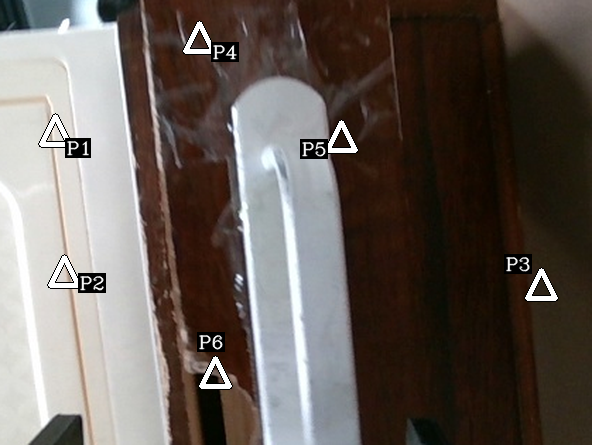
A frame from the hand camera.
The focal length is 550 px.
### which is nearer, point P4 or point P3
Point P4.

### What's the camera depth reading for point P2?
28.1 cm.

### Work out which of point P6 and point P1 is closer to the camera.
Point P6.

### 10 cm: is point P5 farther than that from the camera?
Yep.

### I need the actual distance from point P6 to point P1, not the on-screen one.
17.2 cm.

